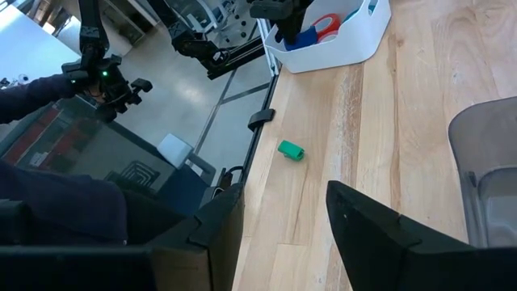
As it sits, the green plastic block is 2.2 centimeters tall.
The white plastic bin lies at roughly 38.0 centimeters from the camera.
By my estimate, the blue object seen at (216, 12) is 344.3 centimeters from the camera.
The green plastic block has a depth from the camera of 38.0 centimeters.
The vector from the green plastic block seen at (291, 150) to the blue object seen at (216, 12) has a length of 359.6 centimeters.
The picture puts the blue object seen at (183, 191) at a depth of 126.8 centimeters.
